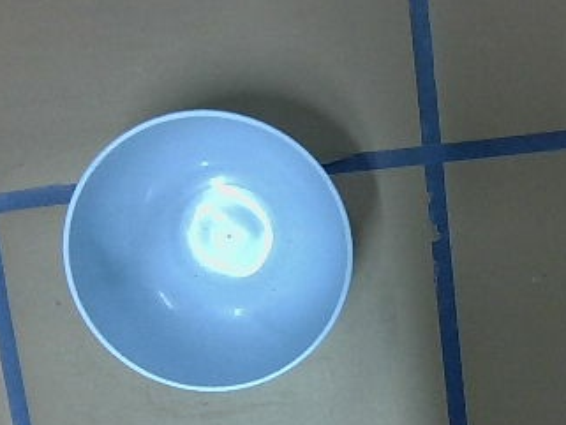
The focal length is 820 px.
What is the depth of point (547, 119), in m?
0.430
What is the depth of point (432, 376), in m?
0.453
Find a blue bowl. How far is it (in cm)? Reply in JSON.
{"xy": [210, 249], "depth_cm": 43.6}
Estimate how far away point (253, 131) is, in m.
0.392
